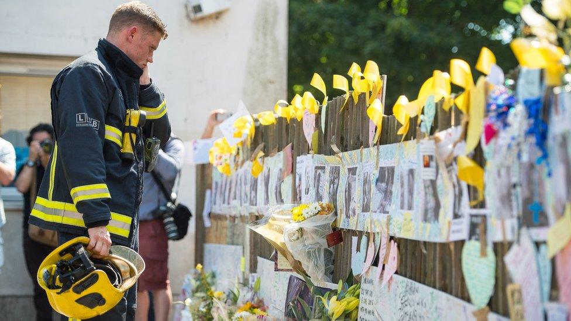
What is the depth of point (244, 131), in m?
11.21
